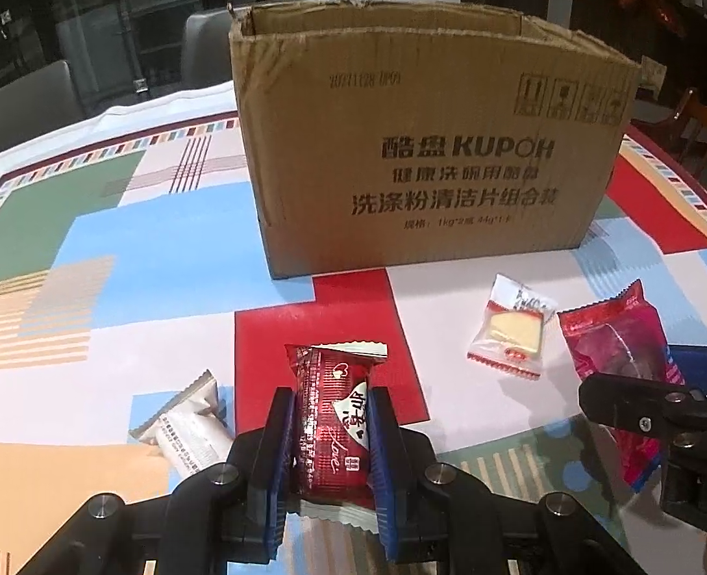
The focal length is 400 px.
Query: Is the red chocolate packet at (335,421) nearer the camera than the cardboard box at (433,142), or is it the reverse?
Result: the red chocolate packet
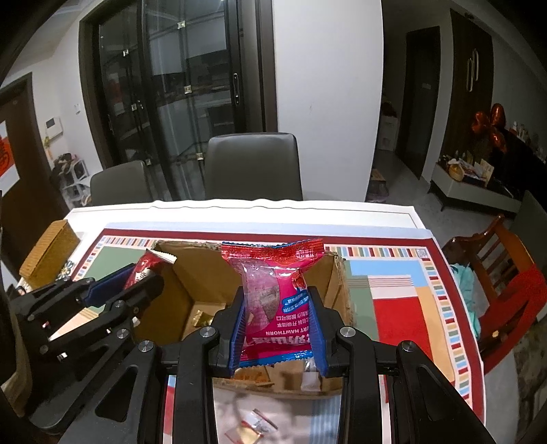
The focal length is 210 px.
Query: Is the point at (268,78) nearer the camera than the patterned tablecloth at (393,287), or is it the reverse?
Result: the patterned tablecloth at (393,287)
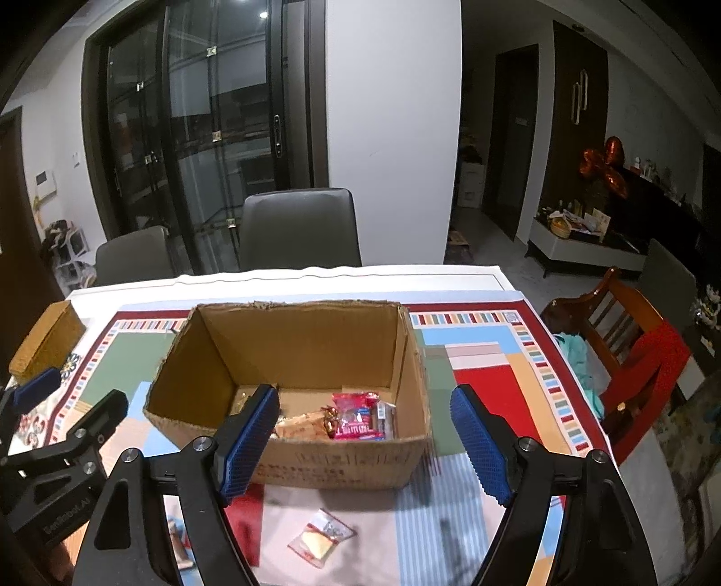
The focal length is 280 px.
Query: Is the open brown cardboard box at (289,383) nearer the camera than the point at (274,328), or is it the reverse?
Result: the point at (274,328)
